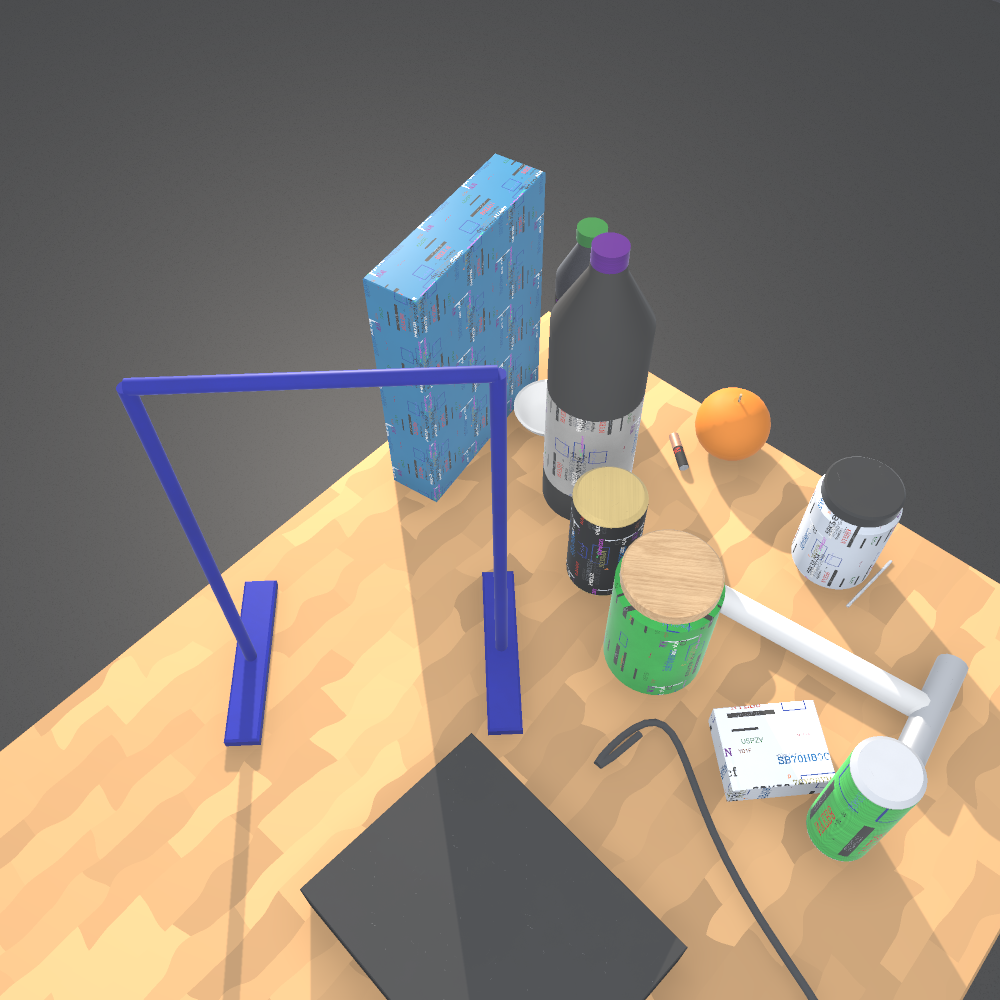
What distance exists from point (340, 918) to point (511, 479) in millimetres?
458

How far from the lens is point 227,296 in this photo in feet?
7.896

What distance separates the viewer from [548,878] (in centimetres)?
72.3

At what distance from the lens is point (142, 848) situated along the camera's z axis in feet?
2.578

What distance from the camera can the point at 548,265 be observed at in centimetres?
246.5

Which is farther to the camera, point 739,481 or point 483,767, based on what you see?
point 739,481

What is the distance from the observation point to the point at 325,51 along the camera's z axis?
306.7 centimetres

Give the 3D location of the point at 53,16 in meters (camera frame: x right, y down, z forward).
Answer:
(-1.472, -1.594, 3.206)

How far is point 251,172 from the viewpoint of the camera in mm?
2702

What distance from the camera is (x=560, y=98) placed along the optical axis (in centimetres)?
290.4

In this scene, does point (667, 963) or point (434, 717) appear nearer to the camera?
point (667, 963)

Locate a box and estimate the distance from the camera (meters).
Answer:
(459, 318), 0.846 meters

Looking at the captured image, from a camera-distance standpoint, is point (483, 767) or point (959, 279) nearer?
point (483, 767)

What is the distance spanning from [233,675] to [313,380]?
1.251ft

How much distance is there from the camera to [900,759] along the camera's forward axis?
0.686 meters

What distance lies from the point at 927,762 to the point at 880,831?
0.142 m

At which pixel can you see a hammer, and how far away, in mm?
[862,673], 845 mm

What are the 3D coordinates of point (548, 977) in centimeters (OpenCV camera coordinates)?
(3.4, 33.6, 68.4)

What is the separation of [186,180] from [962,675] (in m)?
2.459
